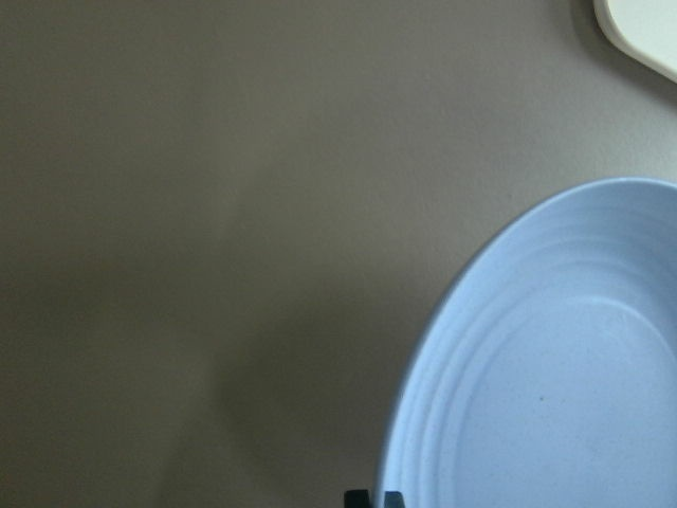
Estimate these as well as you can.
The distance between the lens and the spot at pixel 537,295 is 173 millimetres.
Of the spot at pixel 162,222 and the spot at pixel 569,48, the shallower in depth is the spot at pixel 162,222.
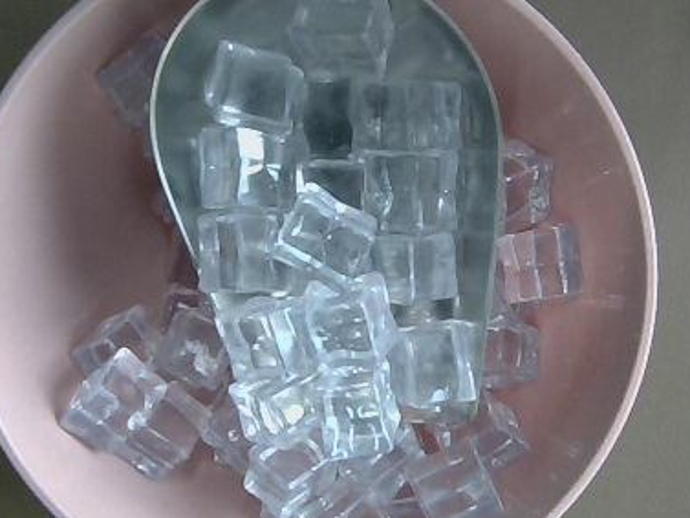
The distance between the lens and the spot at pixel 154,59 is 273 millimetres.
Of the spot at pixel 608,136 and the spot at pixel 140,185, the shallower in depth is the spot at pixel 608,136.
